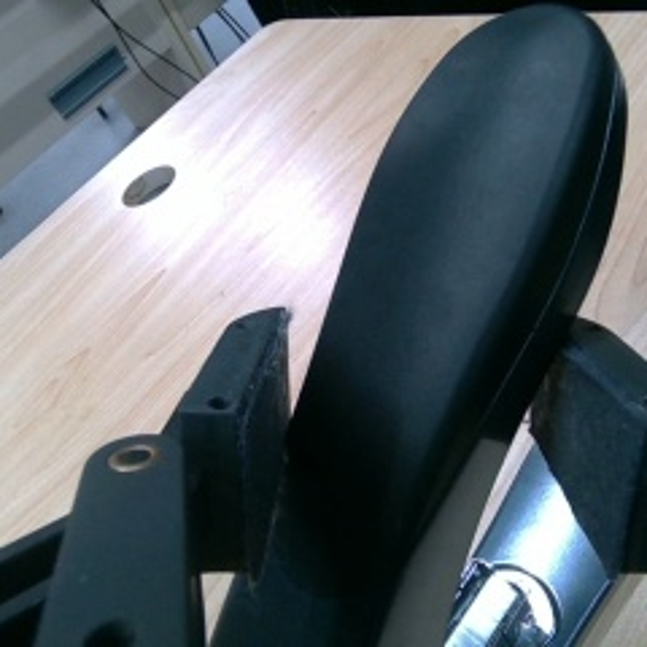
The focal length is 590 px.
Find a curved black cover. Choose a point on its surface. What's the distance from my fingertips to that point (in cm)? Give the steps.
Where the fingertips would meet: at (404, 361), depth ≈ 11.4 cm
Curved black cover: at (481, 225), depth ≈ 7.9 cm
Ahead = object depth - fingertip depth = 7.9 - 11.4 = -3.5 cm
Right of the fingertips ≈ 0.7 cm
Down from the fingertips ≈ -2.1 cm
Straight-line distance = sqrt(ahead^2 + right^2 + down^2) = sqrt((-3.5)^2 + 0.7^2 + (-2.1)^2) = 4.1 cm
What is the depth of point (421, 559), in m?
0.08
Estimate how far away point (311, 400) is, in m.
0.09
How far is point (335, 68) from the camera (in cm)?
49.4
